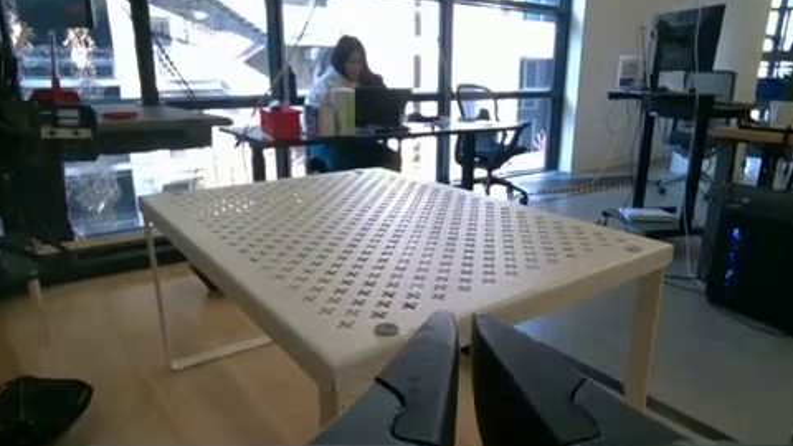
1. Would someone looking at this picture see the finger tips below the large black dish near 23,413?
No
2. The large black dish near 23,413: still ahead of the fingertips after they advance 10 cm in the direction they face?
Yes
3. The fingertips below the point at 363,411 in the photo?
No
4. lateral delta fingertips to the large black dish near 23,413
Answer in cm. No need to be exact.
left 28
